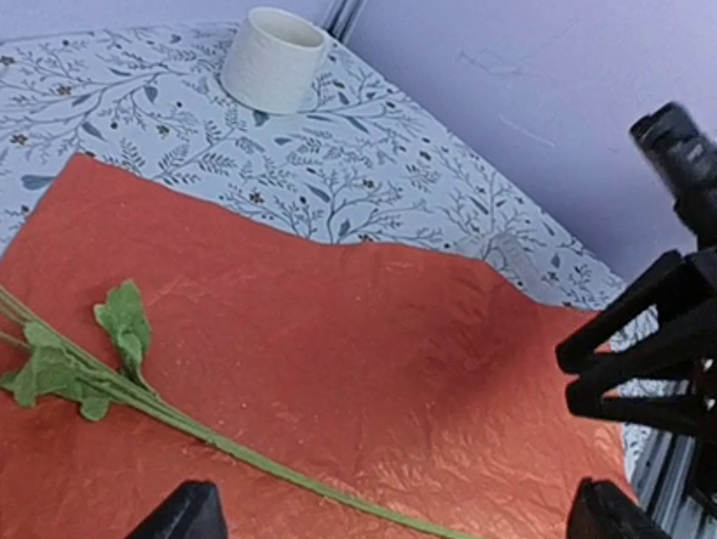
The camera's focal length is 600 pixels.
Nearer to camera: pixel (x=607, y=522), or pixel (x=477, y=527)?
Answer: pixel (x=607, y=522)
Estimate depth: pixel (x=255, y=173). Answer in millimeters. Just the number.
Answer: 538
For this image, determine the depth of pixel (x=403, y=504). Answer in millimeters. Just the number.
Answer: 361
